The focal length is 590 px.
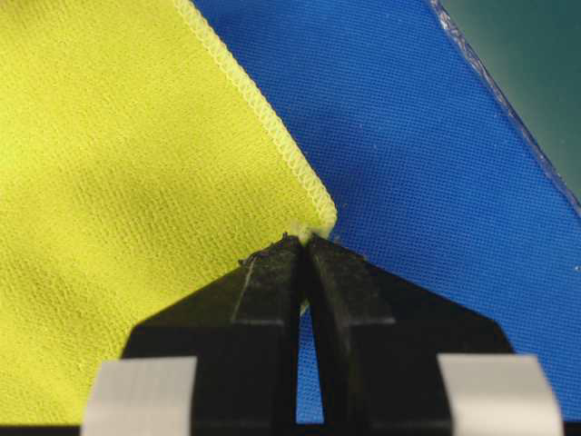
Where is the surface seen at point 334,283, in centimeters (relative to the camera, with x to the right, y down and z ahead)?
(0.9, 1.1, 11.1)

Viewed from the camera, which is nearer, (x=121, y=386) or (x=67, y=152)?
(x=121, y=386)

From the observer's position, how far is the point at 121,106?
0.658 feet

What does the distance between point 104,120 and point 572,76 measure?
0.19 metres

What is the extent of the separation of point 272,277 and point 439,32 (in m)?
0.17

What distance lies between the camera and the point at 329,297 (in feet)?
0.36

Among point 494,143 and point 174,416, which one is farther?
point 494,143

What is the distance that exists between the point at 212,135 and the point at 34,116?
61mm

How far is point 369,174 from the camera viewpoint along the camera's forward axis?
23.1 centimetres

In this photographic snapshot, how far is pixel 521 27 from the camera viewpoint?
9.99 inches

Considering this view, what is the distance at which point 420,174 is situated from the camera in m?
0.23

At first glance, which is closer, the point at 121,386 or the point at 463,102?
the point at 121,386

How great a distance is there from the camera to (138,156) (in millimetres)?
196

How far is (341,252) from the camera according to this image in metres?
0.13

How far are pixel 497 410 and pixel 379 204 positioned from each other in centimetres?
15.6

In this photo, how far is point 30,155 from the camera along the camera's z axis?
19.8 cm

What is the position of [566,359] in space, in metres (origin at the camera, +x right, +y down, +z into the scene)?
(0.106, 0.050, 0.224)

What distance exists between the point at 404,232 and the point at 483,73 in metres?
0.08

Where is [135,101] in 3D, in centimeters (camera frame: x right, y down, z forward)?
(-5.1, -4.3, 20.1)

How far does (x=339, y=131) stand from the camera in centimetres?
23.4

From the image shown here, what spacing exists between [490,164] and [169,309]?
0.573ft
